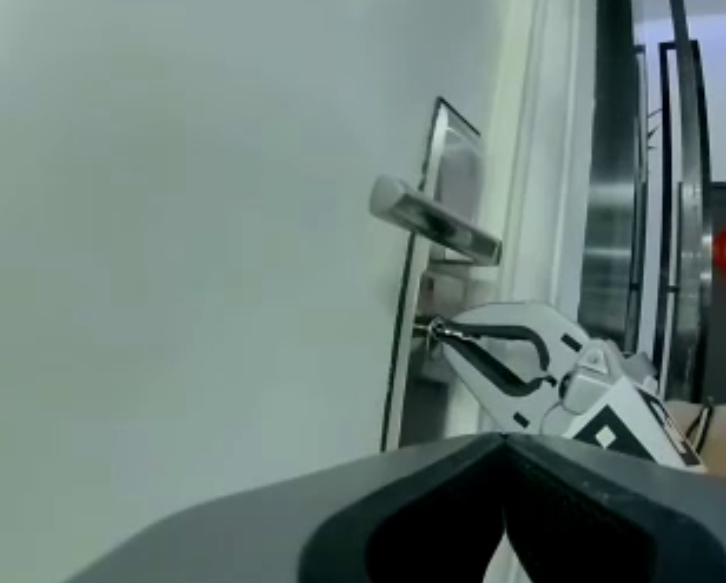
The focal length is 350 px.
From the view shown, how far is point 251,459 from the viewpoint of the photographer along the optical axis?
20.7 centimetres

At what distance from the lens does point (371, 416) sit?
265 mm

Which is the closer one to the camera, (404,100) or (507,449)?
(507,449)

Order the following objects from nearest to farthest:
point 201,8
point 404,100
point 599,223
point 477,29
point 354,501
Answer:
point 354,501, point 201,8, point 404,100, point 477,29, point 599,223

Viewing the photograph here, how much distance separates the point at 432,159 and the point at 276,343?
18.5cm

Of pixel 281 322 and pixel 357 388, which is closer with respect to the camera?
pixel 281 322

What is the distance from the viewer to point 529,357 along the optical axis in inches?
10.23

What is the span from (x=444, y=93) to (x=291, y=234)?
19.1 cm

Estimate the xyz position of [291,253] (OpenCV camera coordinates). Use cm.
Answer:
(-4.2, -2.2, 21.5)

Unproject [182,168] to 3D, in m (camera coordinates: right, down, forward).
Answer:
(-0.090, -0.056, 0.171)

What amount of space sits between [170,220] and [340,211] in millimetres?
101

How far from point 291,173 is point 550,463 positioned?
7.61 inches

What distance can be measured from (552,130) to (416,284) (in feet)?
0.835

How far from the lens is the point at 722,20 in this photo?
1805mm

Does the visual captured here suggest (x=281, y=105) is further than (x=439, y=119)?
No

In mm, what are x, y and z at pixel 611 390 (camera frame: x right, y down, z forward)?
(121, 54, 147)

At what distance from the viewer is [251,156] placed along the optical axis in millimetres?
191

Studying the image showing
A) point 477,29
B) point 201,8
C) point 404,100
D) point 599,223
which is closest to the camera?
point 201,8

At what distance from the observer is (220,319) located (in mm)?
192

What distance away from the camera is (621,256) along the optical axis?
1.560ft

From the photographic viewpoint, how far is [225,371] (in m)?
0.196

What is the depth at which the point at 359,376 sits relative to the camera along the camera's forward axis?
0.256 metres

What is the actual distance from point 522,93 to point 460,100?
8.7 centimetres
